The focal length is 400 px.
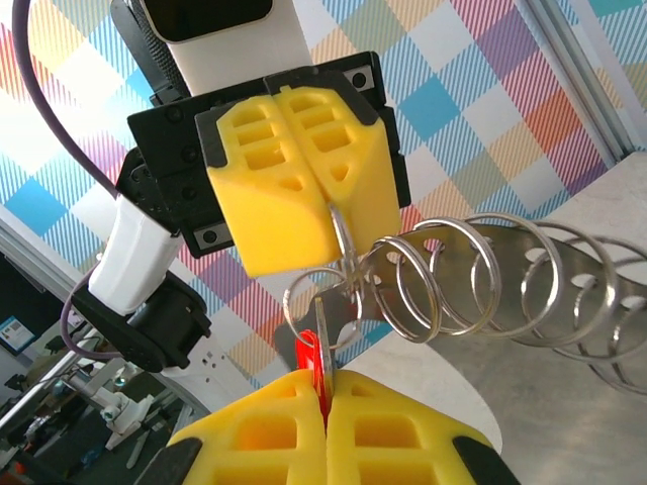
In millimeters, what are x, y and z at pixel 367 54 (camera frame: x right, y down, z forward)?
(20, -78, 163)

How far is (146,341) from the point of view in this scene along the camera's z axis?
0.43m

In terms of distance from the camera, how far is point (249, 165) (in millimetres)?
107

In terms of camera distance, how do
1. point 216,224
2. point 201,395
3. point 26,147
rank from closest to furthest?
point 216,224 < point 201,395 < point 26,147

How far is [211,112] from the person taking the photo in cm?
12.7

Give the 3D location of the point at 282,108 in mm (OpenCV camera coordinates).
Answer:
(-11, -42, 123)

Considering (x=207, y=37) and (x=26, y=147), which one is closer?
(x=207, y=37)

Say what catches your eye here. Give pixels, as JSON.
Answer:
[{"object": "key", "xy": [319, 321]}]

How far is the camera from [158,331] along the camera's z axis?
43.9 centimetres

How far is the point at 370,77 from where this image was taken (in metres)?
0.17

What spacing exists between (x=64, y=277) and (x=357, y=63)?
2.791 ft

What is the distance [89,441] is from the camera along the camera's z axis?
3.43 meters

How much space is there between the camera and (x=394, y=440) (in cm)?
7.2

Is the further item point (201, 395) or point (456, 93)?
point (456, 93)

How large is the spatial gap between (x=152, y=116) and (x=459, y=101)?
0.71 metres

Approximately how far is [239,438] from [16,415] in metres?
1.09

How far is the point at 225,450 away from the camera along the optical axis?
0.06m

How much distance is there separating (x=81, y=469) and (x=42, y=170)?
386.3 centimetres
